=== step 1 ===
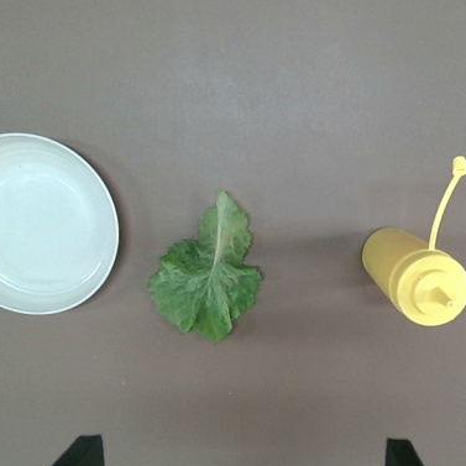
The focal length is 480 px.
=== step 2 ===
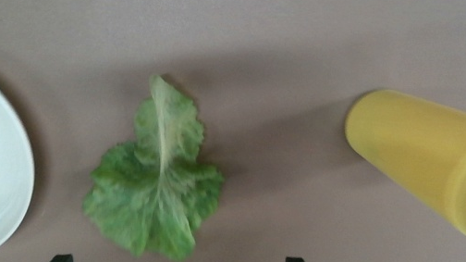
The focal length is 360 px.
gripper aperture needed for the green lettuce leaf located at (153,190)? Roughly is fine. 109 millimeters.
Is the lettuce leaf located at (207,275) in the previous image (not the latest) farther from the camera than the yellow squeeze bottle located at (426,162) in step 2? Yep.
